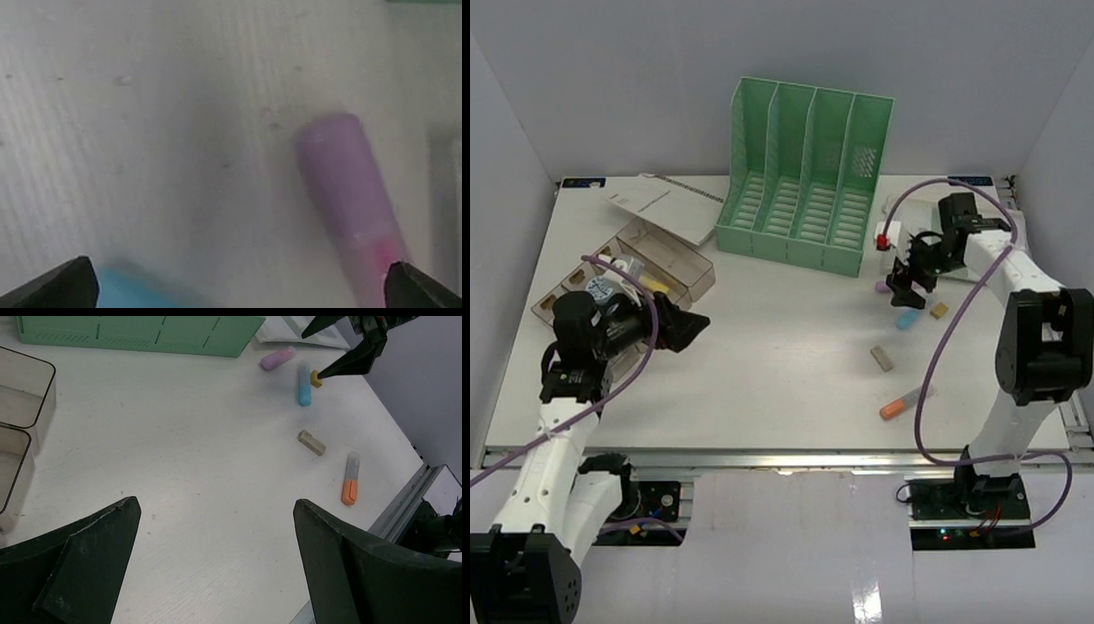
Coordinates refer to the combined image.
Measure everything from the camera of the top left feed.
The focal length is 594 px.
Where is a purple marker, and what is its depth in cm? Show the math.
Pixel: (350, 213)
Edge pixels: (336, 250), (397, 226)
Apparent size = sqrt((397 - 336)^2 + (250 - 226)^2) = 66 px
Physical size: about 2.5 cm
Depth = focal length * physical size / apparent size = 594 * 2.5 / 66 = 22.5 cm
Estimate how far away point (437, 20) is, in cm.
21.4
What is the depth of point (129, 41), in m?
0.21
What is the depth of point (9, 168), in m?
0.21
